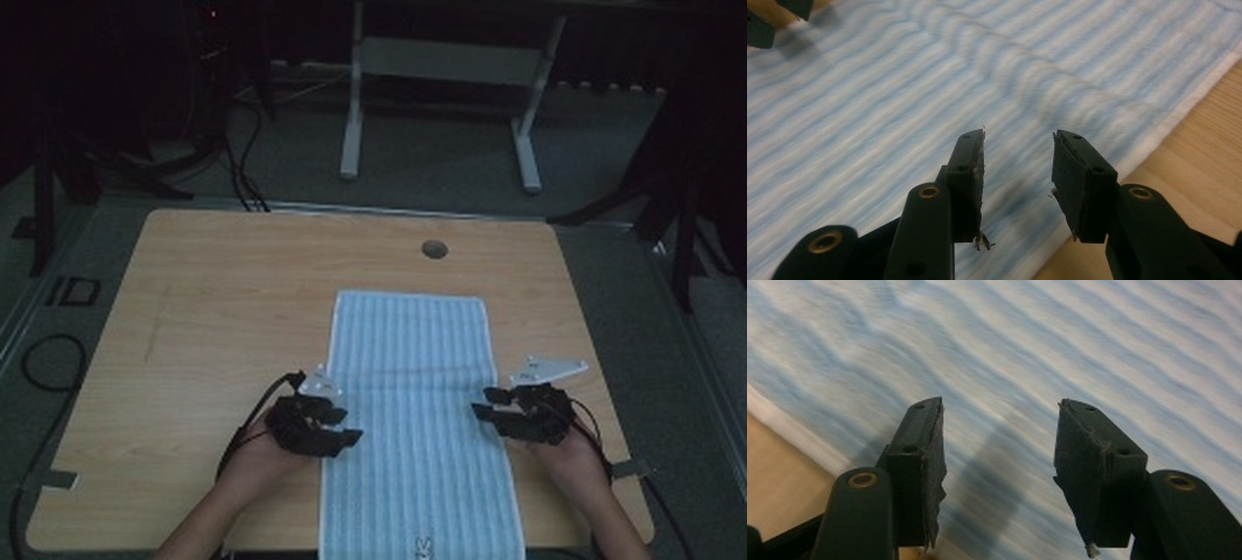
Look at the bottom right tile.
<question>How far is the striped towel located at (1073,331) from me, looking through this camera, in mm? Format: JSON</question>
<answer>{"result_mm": 167}</answer>
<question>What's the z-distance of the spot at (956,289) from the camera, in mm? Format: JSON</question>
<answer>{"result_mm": 159}</answer>
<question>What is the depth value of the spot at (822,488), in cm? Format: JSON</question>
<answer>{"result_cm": 11.1}</answer>
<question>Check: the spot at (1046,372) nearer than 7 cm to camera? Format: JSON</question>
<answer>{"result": false}</answer>
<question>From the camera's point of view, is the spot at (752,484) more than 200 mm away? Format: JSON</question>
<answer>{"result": false}</answer>
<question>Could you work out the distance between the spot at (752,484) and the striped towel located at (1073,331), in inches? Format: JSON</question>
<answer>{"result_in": 6.0}</answer>
